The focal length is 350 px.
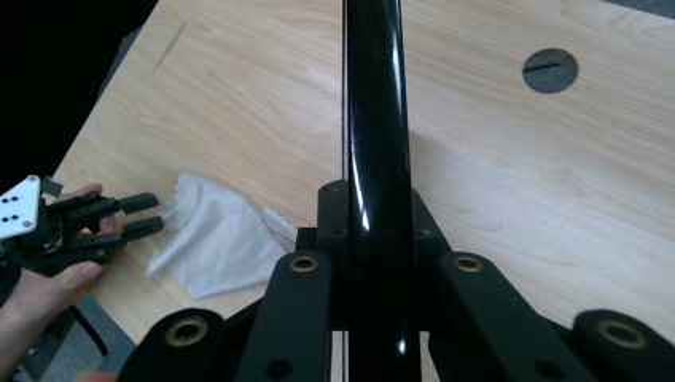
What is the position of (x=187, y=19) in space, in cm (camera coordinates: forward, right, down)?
(51.4, -22.3, -25.8)

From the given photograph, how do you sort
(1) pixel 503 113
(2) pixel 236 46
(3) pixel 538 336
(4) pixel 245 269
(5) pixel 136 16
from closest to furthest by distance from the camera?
(3) pixel 538 336
(1) pixel 503 113
(4) pixel 245 269
(2) pixel 236 46
(5) pixel 136 16

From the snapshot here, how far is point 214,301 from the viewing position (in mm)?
415

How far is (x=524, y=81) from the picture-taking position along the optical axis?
353 millimetres

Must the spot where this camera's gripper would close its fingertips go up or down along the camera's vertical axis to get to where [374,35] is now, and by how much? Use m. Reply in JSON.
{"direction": "up", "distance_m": 0.048}

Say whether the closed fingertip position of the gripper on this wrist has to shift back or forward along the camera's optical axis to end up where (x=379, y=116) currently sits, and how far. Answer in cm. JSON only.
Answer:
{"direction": "back", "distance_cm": 2.8}

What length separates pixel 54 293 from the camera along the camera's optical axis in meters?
0.382

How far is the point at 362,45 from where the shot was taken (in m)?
0.088

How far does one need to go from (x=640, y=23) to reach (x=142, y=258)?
620 mm

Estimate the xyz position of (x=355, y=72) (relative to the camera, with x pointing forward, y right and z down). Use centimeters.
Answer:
(8.7, 0.5, -3.0)

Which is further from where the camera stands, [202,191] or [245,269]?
[202,191]

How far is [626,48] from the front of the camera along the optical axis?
1.086 ft

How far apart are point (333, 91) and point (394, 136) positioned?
0.352 meters

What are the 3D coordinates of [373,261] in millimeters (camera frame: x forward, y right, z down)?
(78, 8, 16)

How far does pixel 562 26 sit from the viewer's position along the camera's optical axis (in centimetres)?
35.2

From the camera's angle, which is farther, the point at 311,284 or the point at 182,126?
the point at 182,126

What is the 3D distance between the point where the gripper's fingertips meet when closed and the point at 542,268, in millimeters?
282

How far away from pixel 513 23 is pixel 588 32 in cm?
7.1

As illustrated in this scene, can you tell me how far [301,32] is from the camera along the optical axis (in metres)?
0.448

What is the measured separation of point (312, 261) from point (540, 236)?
31.7 centimetres

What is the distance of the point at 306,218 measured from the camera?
39.7 cm

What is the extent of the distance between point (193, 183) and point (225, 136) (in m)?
0.076

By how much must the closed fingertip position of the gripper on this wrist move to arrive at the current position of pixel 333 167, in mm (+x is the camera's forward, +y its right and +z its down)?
(287, -12, -36)

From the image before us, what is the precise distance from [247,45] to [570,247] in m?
0.447

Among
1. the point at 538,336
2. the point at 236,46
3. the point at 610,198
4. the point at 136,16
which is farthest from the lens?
the point at 136,16

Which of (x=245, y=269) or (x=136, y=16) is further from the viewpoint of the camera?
(x=136, y=16)

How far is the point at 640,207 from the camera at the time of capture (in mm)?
304
